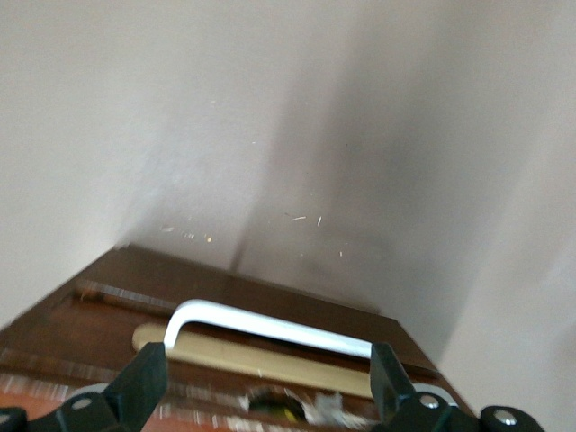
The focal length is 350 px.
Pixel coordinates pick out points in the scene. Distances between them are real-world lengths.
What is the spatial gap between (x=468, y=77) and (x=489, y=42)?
4.2 centimetres

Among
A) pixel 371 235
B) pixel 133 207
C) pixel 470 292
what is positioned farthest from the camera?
pixel 470 292

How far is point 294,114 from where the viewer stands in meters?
0.37

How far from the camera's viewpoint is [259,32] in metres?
0.35

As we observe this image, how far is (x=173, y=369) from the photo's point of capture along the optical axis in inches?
8.32

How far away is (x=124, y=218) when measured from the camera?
36.7cm

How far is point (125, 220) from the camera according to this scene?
368 millimetres

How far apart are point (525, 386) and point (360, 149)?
1.317ft

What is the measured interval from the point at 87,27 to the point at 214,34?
0.12m

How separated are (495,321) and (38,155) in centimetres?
56.3

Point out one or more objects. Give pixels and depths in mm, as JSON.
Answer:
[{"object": "white handle", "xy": [271, 327], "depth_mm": 256}, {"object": "thin pale wood strip", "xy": [253, 357], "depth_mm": 242}]

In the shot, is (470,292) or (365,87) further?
(470,292)

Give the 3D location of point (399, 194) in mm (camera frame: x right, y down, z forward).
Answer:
(124, -29, 399)

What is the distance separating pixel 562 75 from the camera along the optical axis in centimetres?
39.3

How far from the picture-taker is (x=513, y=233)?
16.77 inches

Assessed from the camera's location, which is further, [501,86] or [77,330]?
[501,86]

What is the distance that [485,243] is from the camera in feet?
1.39

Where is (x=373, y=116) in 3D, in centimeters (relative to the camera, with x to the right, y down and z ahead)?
(8.9, -11.2, 37.7)
